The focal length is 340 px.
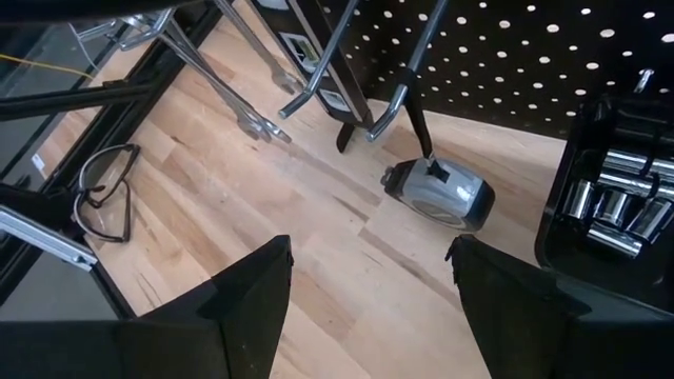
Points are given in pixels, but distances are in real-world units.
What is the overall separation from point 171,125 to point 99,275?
0.225 m

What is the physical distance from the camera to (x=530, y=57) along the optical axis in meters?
0.220

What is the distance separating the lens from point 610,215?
0.691 feet

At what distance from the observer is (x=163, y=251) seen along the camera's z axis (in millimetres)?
423

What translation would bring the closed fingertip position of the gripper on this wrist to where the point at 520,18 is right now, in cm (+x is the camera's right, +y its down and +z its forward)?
(9.2, -11.8, 8.7)

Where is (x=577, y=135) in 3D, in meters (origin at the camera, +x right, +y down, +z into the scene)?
(0.151, -0.035, 0.219)

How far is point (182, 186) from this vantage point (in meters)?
0.447

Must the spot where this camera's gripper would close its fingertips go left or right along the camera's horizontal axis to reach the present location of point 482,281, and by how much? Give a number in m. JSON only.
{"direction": "right", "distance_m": 0.024}

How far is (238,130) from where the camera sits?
1.453 ft

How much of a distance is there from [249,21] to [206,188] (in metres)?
0.265

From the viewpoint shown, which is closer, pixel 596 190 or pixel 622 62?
pixel 622 62

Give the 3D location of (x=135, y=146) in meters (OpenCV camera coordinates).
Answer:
(-0.307, -0.064, 0.500)

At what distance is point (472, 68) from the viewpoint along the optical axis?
25.7cm

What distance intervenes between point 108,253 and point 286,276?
474mm

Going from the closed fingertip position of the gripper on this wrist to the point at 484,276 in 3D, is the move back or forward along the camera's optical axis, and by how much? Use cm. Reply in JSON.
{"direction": "back", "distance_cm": 2.5}

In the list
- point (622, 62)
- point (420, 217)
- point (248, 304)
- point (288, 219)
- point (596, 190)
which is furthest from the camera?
point (288, 219)

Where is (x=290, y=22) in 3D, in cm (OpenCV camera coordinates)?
(-3.2, -10.2, 20.7)

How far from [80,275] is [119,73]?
34.4cm

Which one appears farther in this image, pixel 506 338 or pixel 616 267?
pixel 616 267

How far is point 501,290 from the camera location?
0.252 ft

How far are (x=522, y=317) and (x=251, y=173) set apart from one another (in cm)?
37.5

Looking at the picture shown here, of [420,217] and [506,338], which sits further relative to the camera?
[420,217]

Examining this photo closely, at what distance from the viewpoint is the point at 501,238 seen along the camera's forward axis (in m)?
0.291

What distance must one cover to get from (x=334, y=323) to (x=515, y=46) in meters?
0.268

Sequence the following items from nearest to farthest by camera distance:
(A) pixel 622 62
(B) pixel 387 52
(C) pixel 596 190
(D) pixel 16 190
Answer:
(A) pixel 622 62 → (C) pixel 596 190 → (B) pixel 387 52 → (D) pixel 16 190

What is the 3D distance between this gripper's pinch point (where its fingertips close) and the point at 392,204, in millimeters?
230

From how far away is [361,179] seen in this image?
35.6cm
